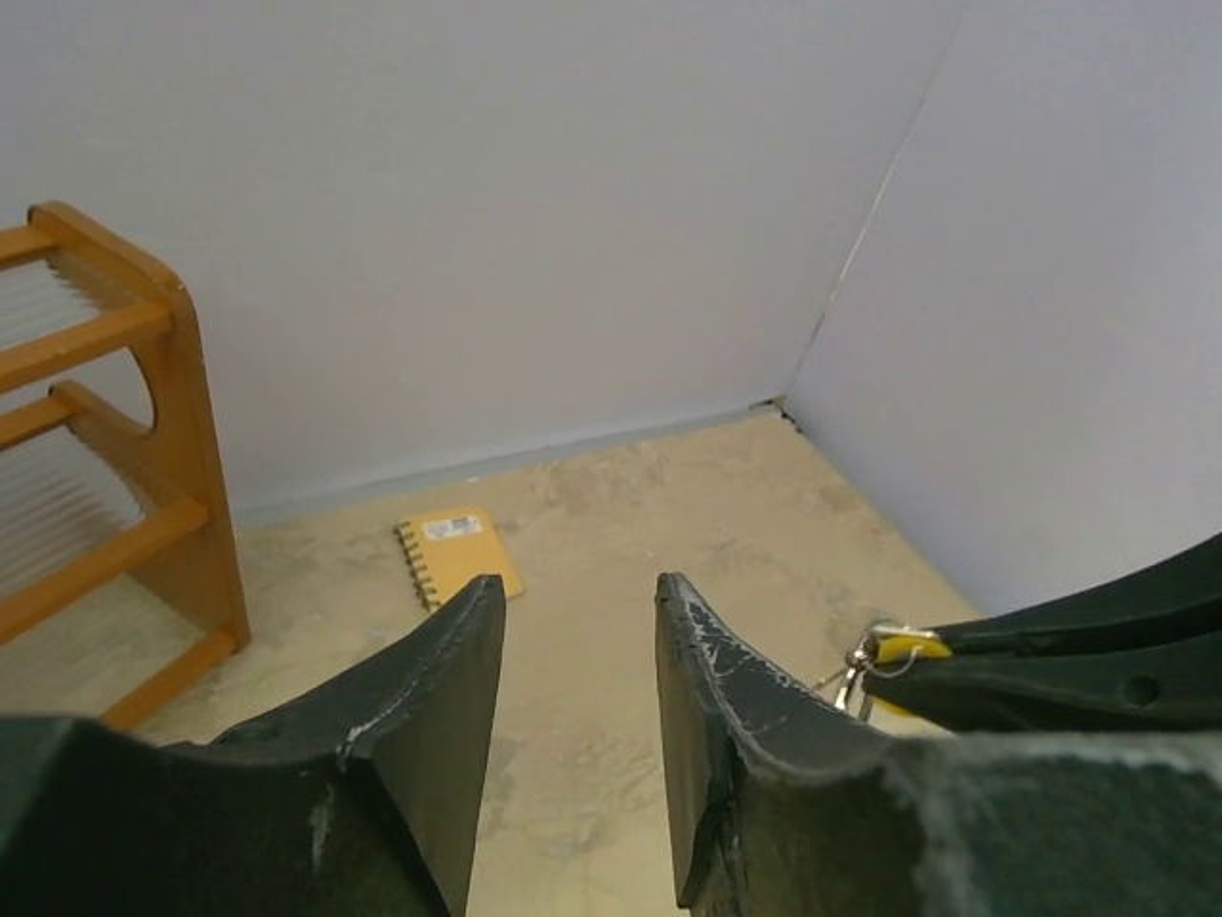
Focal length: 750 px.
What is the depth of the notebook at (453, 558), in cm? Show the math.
Real size: about 8.1 cm
Edges: (413, 573), (501, 542)
Apparent size = sqrt((501 - 413)^2 + (573 - 542)^2) = 93 px
Depth = focal length * real size / apparent size = 750 * 8.1 / 93 = 65.3 cm
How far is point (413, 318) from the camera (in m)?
0.620
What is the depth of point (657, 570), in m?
0.695
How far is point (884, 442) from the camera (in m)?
0.861
